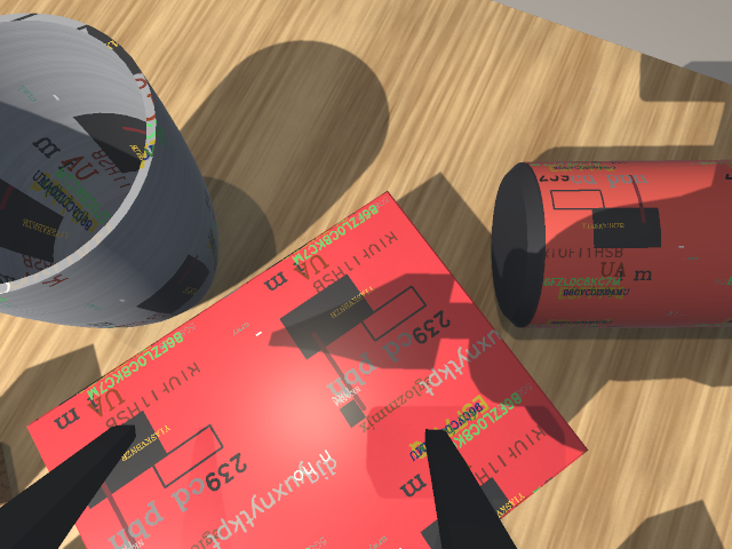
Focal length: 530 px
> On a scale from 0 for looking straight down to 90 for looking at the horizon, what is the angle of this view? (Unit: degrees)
16°
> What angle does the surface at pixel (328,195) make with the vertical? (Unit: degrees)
90°
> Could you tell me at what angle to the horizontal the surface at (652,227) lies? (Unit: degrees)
7°
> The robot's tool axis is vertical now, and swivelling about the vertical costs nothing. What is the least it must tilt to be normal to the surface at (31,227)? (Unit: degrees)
80°
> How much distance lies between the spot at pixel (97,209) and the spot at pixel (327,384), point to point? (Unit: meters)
0.134 metres
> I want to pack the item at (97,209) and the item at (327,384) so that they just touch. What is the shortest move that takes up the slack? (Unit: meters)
0.009 metres
